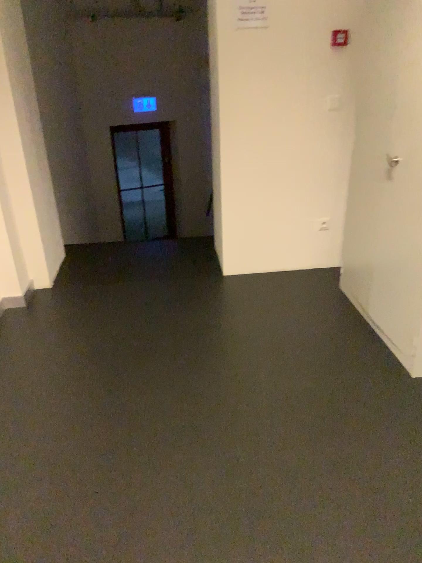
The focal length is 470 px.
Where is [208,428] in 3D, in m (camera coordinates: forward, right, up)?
(1.99, -0.01, -0.65)

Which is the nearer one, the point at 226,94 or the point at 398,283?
the point at 398,283

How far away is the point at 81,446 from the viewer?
1.91m

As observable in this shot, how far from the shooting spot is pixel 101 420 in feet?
6.72

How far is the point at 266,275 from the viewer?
3.37 metres

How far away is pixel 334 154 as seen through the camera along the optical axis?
310 centimetres

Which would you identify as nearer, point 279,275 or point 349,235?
point 349,235

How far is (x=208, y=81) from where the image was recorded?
2871 millimetres

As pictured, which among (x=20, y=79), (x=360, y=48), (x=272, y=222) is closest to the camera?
(x=360, y=48)

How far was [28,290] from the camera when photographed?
3.10 metres

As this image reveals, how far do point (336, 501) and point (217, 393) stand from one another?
728 mm

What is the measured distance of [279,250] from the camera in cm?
336

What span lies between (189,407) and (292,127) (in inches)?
74.0

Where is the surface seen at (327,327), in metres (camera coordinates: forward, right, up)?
(2.69, 0.67, -0.30)

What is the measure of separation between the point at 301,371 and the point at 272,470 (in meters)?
0.64

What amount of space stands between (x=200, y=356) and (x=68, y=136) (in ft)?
10.2

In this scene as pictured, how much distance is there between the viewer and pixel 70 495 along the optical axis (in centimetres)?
170

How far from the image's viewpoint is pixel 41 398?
2201 mm

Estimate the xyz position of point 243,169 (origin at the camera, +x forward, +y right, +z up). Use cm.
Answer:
(309, 22, 70)

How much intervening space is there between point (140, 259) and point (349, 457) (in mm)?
2372

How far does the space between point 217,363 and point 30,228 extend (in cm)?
154

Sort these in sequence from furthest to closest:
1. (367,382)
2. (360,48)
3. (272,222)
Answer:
(272,222)
(360,48)
(367,382)

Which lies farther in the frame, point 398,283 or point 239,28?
point 239,28
